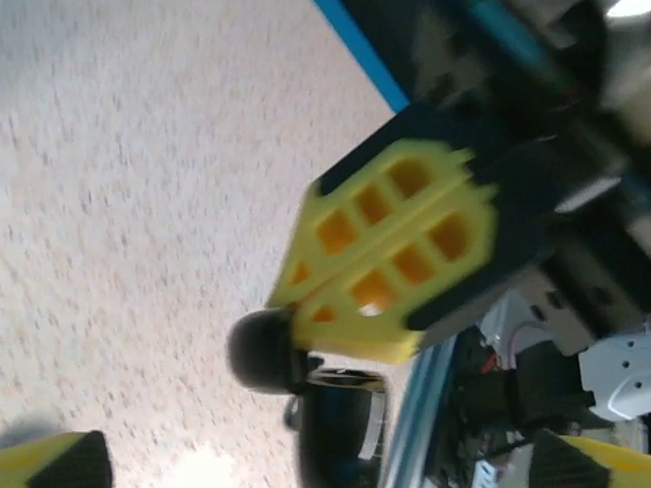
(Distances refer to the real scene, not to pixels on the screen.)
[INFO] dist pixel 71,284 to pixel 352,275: 9.3 inches
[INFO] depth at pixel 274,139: 18.9 inches
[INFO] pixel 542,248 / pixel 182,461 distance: 11.1 inches
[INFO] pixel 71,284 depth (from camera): 12.2 inches
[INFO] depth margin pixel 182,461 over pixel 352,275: 7.5 inches
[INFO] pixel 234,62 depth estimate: 18.7 inches
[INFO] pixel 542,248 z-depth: 4.7 inches
